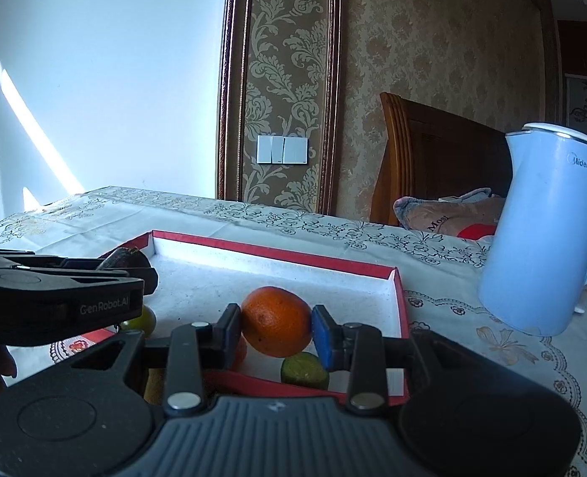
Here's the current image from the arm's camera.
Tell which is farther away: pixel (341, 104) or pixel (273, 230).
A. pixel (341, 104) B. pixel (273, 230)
A. pixel (341, 104)
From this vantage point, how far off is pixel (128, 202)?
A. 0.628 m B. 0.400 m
A. 0.628 m
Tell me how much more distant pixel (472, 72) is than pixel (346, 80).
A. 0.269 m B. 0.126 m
A. 0.269 m
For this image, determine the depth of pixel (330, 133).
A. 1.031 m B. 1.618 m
A. 1.031 m
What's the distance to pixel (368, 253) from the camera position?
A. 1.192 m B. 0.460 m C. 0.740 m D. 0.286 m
B. 0.460 m
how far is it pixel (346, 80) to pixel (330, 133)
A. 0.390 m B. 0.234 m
B. 0.234 m
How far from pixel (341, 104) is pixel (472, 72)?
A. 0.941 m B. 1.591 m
A. 0.941 m
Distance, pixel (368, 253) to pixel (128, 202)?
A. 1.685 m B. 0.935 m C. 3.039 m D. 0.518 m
D. 0.518 m
